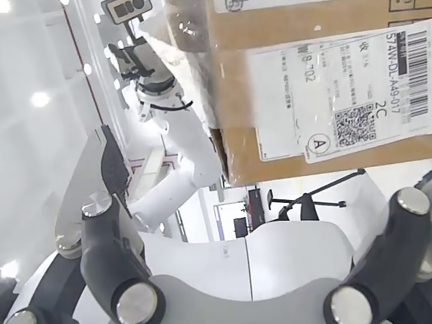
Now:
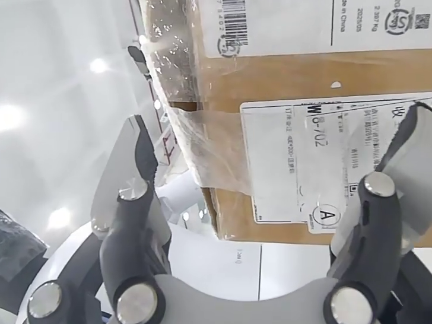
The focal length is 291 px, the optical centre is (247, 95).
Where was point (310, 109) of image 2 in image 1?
[299, 50]
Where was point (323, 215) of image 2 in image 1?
[316, 144]
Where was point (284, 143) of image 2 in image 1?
[281, 82]
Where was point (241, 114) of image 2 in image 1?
[247, 59]
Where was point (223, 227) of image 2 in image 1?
[233, 170]
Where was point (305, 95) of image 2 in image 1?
[295, 38]
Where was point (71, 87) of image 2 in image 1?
[11, 126]
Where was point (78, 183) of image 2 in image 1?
[27, 232]
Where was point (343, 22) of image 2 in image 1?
out of view
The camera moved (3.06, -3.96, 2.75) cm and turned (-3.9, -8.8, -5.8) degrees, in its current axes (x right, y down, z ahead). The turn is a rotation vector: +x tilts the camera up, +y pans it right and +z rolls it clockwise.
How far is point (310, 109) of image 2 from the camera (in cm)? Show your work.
Match in image 1: (299, 50)
Lens distortion: small
Without the rotation = (299, 50) rotated by (3.9, 8.8, 5.8) degrees = (353, 35)
Parallax in y = 35 - 109 = -74 px
Pixels from centre = 35 - 95 = -60 px
Depth = (focal length * move down - pixels from centre * move ahead) / parallax = (291 * (-3.96) - (-60) * 2.75) / (-74) = (-1152.36 - (-165)) / (-74) = -987.36 / (-74) = 13.3 cm
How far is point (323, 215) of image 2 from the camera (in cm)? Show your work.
Match in image 1: (316, 144)
Lens distortion: small
Without the rotation = (316, 144) rotated by (3.9, 8.8, 5.8) degrees = (360, 135)
Parallax in y = 135 - 215 = -80 px
Pixels from centre = 135 - 95 = 40 px
Depth = (focal length * move down - pixels from centre * move ahead) / parallax = (291 * (-3.96) - 40 * 2.75) / (-80) = (-1152.36 - 110) / (-80) = -1262.36 / (-80) = 15.8 cm
